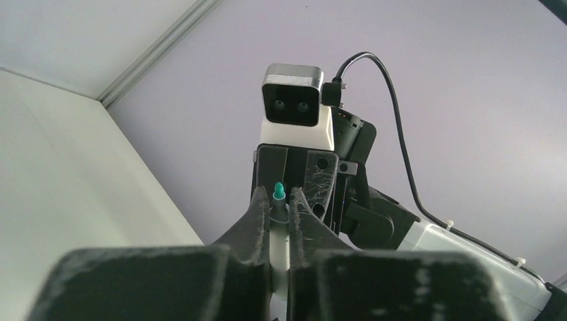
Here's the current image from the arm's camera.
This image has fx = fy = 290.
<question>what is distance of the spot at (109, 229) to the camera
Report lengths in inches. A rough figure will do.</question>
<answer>18 in</answer>
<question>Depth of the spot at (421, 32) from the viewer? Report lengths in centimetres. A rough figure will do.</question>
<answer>68 cm</answer>
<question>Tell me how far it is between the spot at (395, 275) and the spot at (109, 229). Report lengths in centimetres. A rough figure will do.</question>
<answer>53 cm</answer>
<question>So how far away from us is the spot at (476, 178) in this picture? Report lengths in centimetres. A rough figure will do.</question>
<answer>65 cm</answer>
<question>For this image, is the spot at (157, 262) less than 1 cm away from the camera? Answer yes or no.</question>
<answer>no</answer>
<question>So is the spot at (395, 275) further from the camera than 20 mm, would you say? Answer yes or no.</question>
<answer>yes</answer>
